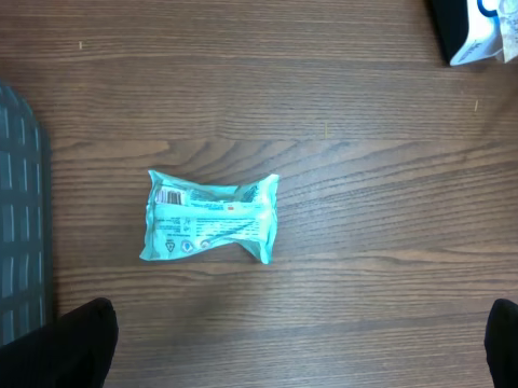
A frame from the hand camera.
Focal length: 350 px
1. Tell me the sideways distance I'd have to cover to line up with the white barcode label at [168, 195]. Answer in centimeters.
12 cm left
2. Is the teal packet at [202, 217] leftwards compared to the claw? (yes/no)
yes
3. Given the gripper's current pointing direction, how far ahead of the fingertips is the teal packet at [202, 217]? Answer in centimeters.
21 cm
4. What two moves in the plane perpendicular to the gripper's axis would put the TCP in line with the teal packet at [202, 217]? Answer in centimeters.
9 cm left, then 9 cm down
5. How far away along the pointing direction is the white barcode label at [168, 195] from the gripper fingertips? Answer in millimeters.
217 mm
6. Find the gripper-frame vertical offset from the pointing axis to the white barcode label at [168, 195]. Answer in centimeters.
7 cm down
